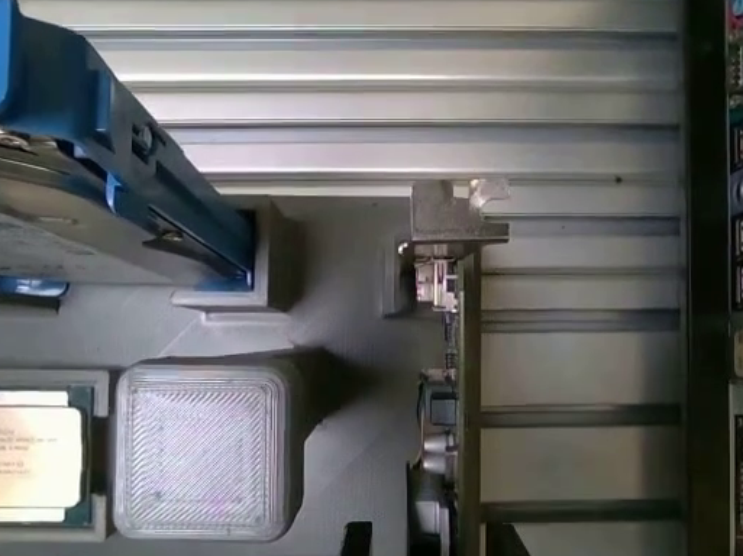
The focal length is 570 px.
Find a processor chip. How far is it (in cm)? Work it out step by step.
Pixel: (25, 448)
Edges: (25, 407), (25, 507)
Apparent size = 507 - 407 = 100 px
True size: about 3.7 cm
Depth = focal length * true size / apparent size = 570 * 3.7 / 100 = 21.1 cm
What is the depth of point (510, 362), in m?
0.238
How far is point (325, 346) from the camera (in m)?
0.232
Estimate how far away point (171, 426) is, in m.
0.089
